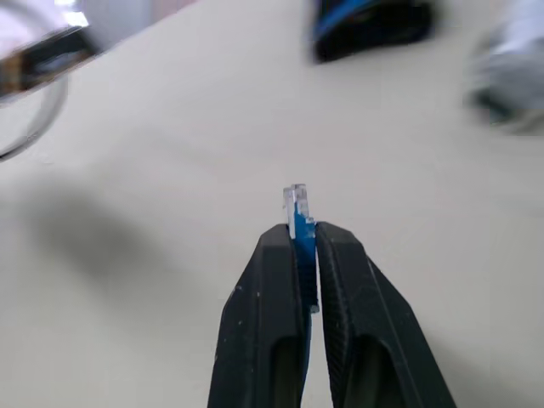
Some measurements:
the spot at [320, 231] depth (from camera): 3 in
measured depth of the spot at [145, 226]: 10 in
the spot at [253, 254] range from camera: 3 in
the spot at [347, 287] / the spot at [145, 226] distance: 9 in
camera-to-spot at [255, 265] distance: 3 in
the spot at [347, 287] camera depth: 3 in
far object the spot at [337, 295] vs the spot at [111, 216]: the spot at [111, 216]
